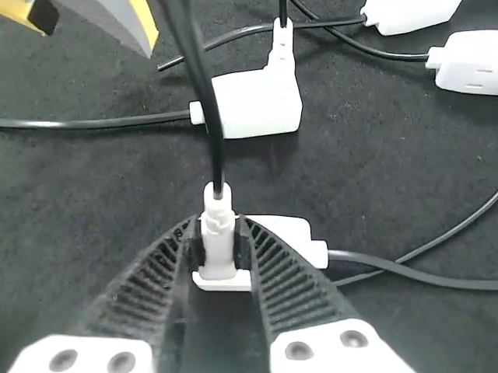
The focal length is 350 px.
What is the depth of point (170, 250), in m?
0.111
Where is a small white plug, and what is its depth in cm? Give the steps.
Position in the image: (219, 215)
Edges: (201, 231), (233, 231)
Size in the image = 233 − 201 = 32 px
True size ≈ 1.1 cm
Distance = focal length × true size ÷ size in the image = 350 × 1.1 ÷ 32 = 12.0 cm
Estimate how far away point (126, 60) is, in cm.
21.1
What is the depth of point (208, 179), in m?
0.179
